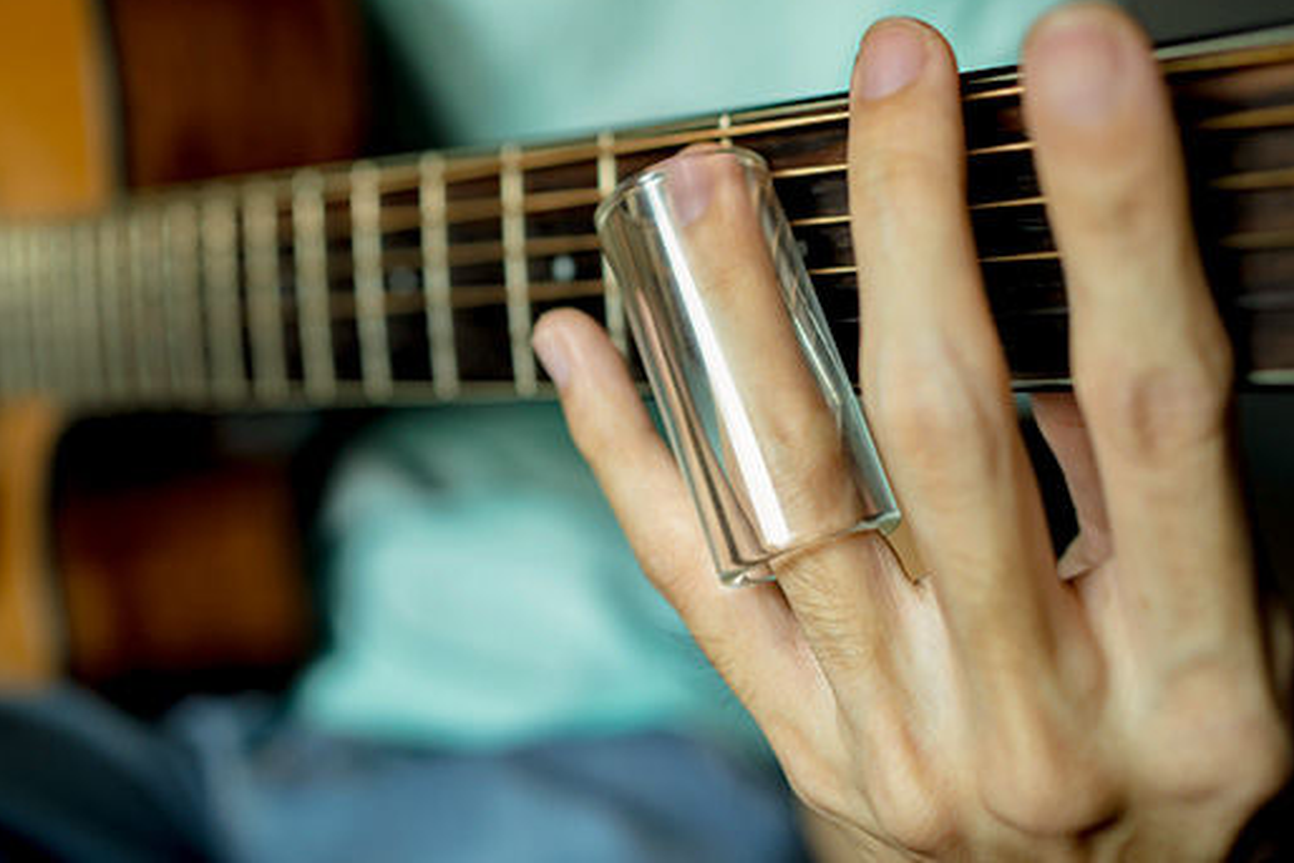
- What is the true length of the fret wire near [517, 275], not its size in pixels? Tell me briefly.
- Along its longest axis, the fret wire near [517, 275] measures 0.045m.
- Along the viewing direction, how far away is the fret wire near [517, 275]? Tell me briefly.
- The camera sees the fret wire near [517, 275] at a depth of 0.262m.
